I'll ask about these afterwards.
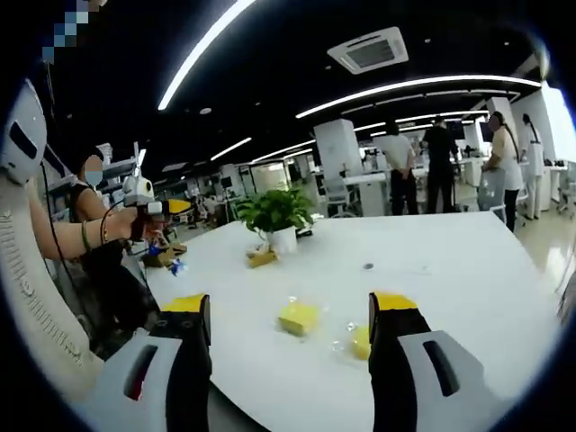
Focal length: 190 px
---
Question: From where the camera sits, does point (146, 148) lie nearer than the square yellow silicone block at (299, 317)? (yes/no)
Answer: no

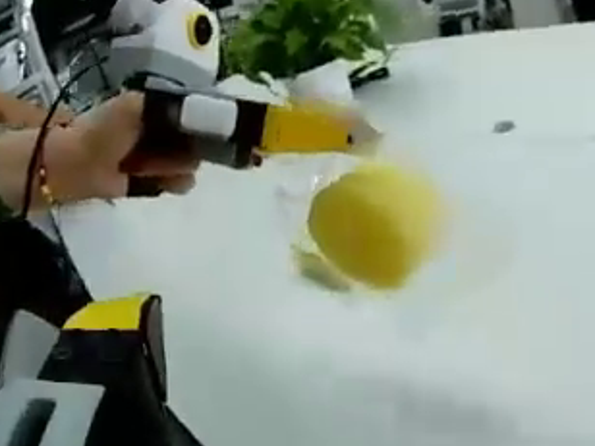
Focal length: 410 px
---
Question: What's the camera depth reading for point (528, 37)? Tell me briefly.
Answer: Point (528, 37) sits about 86.1 cm away.

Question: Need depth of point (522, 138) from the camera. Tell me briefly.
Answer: About 52.9 cm.

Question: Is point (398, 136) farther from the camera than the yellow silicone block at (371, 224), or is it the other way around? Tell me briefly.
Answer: It's point (398, 136).

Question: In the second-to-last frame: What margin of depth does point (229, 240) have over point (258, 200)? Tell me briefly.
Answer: Point (229, 240) is farther by 49.5 cm.

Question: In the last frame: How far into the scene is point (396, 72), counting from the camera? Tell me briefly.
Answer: It's about 102.6 cm away.

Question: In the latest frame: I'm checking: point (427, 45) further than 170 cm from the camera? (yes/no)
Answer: no

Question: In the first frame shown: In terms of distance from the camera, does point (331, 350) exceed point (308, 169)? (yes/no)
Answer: no

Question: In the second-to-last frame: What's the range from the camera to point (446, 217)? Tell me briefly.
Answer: It's 80.1 cm away.

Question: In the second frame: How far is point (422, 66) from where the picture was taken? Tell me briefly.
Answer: It's 99.1 cm away.

